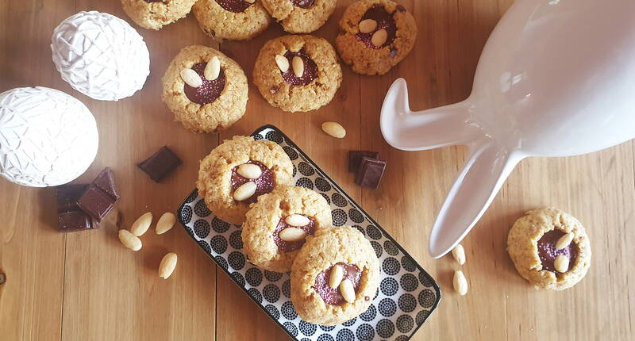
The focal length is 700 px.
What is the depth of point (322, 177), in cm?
51.6
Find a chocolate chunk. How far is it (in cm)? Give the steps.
Location: (160, 164)
Edge pixels: (144, 171), (178, 156)
Span in the image = sqrt((178 - 144)^2 + (171 - 156)^2) = 37 px
Real span: about 2.7 cm
Distance from the camera = focal length * real span / span in the image = 700 * 2.7 / 37 = 51.1 cm
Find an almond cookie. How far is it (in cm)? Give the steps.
Location: (334, 276)
Edge pixels: (313, 323), (355, 229)
Span in the image = sqrt((355 - 313)^2 + (323 - 229)^2) = 103 px
Real span: about 7.0 cm
Distance from the camera = focal length * real span / span in the image = 700 * 7.0 / 103 = 47.6 cm
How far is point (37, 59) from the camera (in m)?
0.530
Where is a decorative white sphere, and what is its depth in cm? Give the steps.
Location: (100, 55)
Edge pixels: (55, 28), (144, 81)
Span in the image = sqrt((144 - 55)^2 + (81 - 28)^2) = 104 px
Real span: about 6.8 cm
Distance from the camera = focal length * real span / span in the image = 700 * 6.8 / 104 = 45.8 cm
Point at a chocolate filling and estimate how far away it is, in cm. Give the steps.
Location: (335, 293)
Edge pixels: (318, 293), (359, 269)
Span in the image = sqrt((359 - 318)^2 + (293 - 269)^2) = 48 px
Real span: about 3.2 cm
Distance from the camera = focal length * real span / span in the image = 700 * 3.2 / 48 = 46.7 cm
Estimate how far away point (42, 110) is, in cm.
45.4
